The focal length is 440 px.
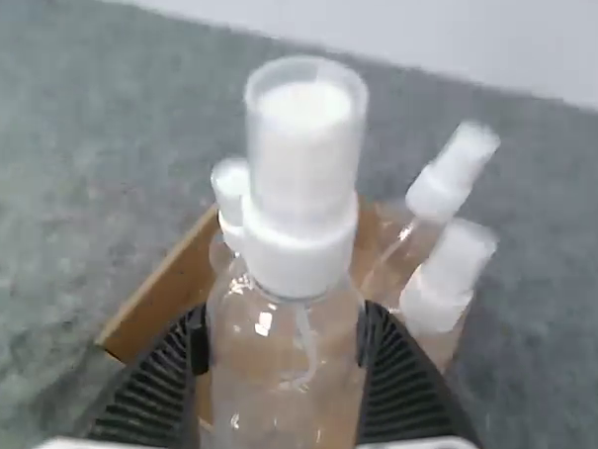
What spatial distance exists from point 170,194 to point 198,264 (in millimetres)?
113

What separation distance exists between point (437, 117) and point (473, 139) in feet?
0.906

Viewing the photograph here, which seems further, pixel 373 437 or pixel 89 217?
pixel 89 217

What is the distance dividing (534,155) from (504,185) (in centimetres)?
5.5

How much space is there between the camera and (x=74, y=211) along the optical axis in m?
0.384

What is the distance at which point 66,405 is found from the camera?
28.4cm

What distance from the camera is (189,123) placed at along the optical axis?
458 mm

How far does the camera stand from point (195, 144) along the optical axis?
0.441 meters

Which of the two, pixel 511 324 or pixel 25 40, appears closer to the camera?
pixel 511 324

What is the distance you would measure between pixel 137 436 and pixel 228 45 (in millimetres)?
509

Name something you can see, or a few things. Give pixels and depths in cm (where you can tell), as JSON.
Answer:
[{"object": "cardboard box", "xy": [151, 301], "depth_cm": 27.7}, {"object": "clear bottle", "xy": [285, 385]}]

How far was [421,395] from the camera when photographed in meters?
0.090

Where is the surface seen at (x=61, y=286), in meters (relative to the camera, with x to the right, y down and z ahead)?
(-0.177, 0.046, 0.335)

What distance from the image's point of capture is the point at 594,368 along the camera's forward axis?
324 mm

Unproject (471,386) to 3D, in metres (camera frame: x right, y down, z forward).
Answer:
(0.121, 0.113, 0.311)

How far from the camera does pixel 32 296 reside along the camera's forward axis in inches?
12.98

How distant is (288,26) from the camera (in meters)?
0.524

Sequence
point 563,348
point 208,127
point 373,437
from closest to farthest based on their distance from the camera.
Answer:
point 373,437, point 563,348, point 208,127
